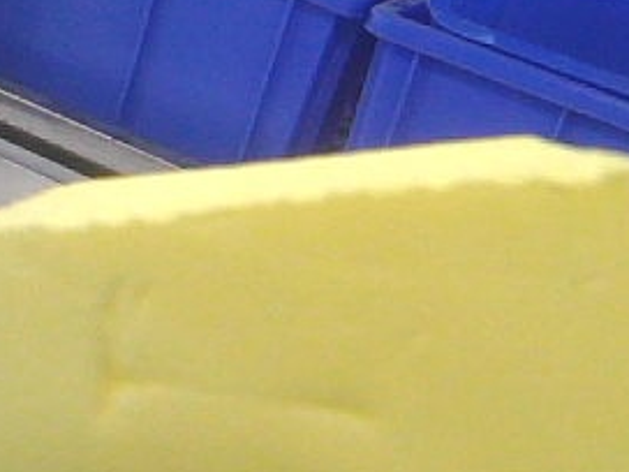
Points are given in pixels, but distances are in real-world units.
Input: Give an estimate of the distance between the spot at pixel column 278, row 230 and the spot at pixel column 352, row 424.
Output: 0.6 in
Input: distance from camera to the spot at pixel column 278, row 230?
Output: Estimated at 3.0 in.
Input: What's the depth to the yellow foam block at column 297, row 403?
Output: About 3.0 in.
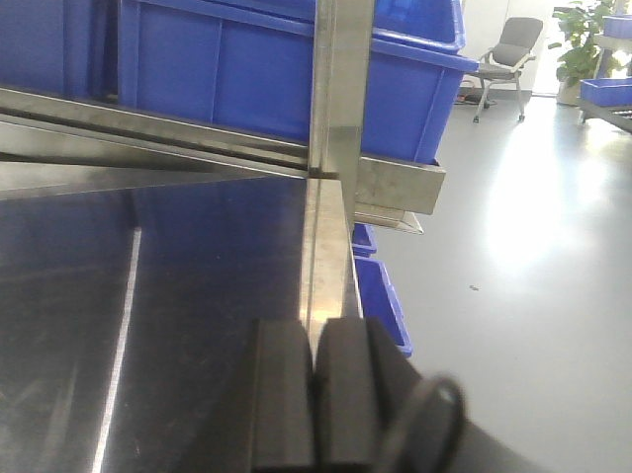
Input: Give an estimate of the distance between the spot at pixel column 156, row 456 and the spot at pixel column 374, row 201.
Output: 19.3 in
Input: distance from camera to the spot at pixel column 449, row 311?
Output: Estimated at 76.2 in.
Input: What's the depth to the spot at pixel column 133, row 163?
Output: About 24.2 in.
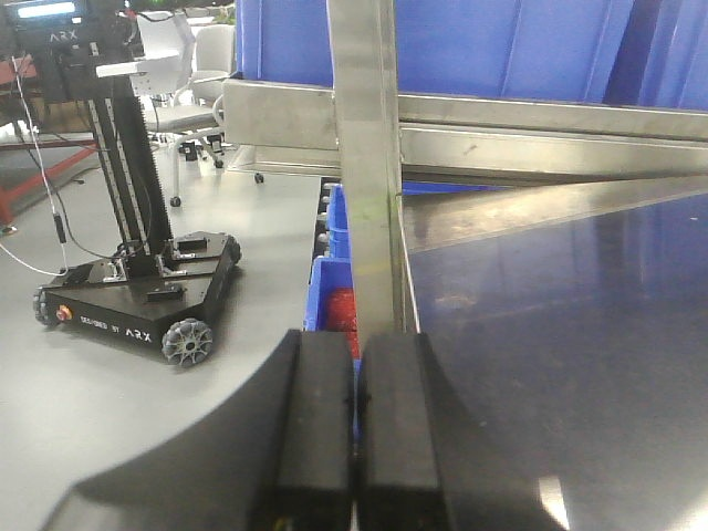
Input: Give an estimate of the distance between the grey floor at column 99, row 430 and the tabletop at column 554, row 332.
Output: 50.8 in
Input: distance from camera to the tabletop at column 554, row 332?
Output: Estimated at 14.2 in.
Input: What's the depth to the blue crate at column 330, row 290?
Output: About 49.8 in.
